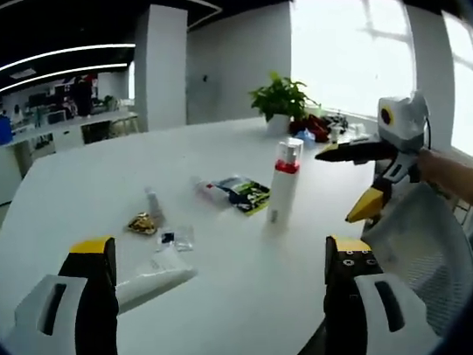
Question: Does the white bottle at (288, 152) have a width larger than 2 centimetres?
A: No
B: Yes
Answer: B

Question: The white bottle at (288, 152) or the potted plant at (281, 100), which one's closer?
A: the white bottle
B: the potted plant
Answer: A

